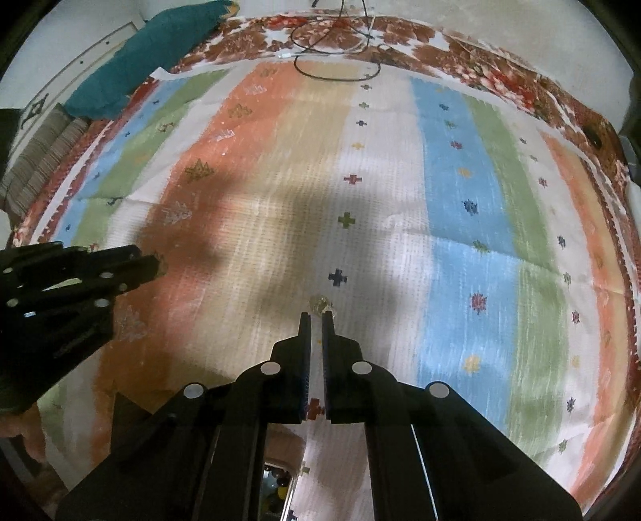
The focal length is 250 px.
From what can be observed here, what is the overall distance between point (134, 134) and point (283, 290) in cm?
44.4

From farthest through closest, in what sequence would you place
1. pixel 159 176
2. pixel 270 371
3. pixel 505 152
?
pixel 505 152 → pixel 159 176 → pixel 270 371

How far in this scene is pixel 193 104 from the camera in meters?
0.34

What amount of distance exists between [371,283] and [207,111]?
1.234 feet

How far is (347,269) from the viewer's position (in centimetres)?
21.6

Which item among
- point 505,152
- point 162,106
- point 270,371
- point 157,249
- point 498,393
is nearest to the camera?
point 270,371

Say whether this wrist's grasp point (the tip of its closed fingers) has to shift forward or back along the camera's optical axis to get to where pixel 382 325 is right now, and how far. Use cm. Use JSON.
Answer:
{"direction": "forward", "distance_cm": 6.6}

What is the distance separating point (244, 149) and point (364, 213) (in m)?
0.17

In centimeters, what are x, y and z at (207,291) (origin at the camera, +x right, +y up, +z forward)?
(-10.4, -2.7, 21.0)

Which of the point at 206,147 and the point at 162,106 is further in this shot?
the point at 162,106

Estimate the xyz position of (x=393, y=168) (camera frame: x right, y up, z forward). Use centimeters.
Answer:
(8.5, 10.8, 26.2)

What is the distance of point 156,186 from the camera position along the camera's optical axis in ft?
0.86

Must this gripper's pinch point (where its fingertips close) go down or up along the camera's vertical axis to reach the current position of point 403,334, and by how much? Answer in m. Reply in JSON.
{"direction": "down", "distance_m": 0.023}

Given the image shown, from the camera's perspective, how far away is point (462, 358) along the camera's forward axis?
7.11 inches

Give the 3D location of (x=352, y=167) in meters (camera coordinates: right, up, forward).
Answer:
(0.037, 0.107, 0.263)

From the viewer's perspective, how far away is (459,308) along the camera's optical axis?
19.7 centimetres

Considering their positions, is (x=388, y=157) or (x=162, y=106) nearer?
(x=388, y=157)

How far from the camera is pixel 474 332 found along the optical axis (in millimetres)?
188

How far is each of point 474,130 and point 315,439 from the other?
46.8 cm

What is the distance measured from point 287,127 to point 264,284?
0.22 m

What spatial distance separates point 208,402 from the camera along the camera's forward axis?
0.07 meters

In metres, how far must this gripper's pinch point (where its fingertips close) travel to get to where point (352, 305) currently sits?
0.08

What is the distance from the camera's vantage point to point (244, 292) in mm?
211

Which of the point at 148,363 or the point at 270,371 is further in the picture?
the point at 148,363

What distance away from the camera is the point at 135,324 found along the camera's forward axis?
0.19 m

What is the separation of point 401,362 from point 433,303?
5.9 cm

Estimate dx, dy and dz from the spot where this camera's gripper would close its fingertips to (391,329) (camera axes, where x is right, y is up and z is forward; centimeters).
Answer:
(5.9, -2.0, 6.5)
